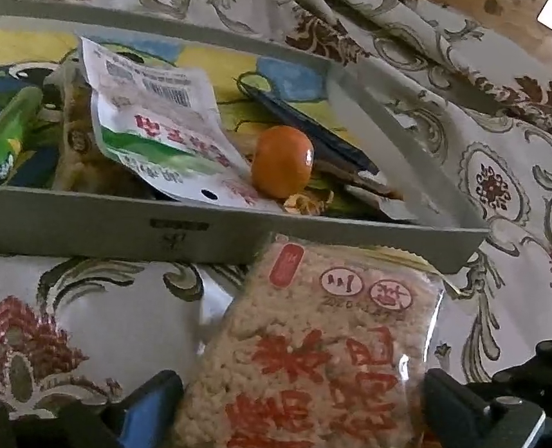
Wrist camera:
[request] whats closer to the camera the grey tray at (38, 224) or the white pouch at (155, 121)
[reply] the grey tray
[request] Distance, the grey tray at (38, 224) to the rice cracker pack at (315, 385), in millimeters?
[reply] 110 mm
[request] Find the distance between the green stick snack at (7, 135) and the camera. I need it in millimeters.
[reply] 160 mm
[request] Which one is more distant from the lens: the rice cracker pack at (315, 385) or the mandarin at (282, 159)?
[reply] the mandarin
[request] What distance is point (294, 62) from the camera at, in millimeters?
[reply] 425 mm
[request] What is the distance between the camera and point (465, 176), in millimeters?
[reply] 391 mm
[request] Is point (408, 412) at less than 300 mm from the camera?
[reply] yep
[request] am i right that point (174, 263) is further from camera than point (233, 337)
[reply] yep
